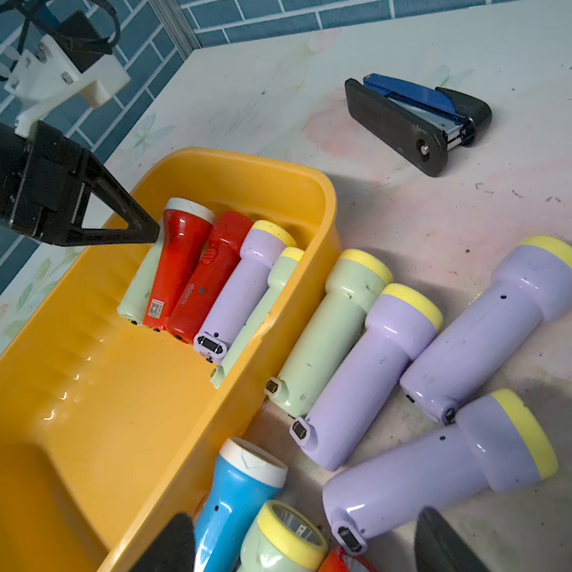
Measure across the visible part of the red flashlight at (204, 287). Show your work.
Actual size ~ 12.4 cm
Opposite edges: (180, 339), (240, 213)
Size in the image = sqrt((240 - 180)**2 + (339 - 213)**2) = 140 px
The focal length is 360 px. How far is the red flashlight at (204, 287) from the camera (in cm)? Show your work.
Depth = focal length * actual size / size in the image = 360 * 12.4 / 140 = 31.9 cm
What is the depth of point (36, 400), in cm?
36.3
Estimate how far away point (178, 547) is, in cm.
8.3
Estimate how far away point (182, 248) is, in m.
0.337
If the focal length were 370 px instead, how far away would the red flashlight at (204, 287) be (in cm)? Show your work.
Depth = focal length * actual size / size in the image = 370 * 12.4 / 140 = 32.8 cm
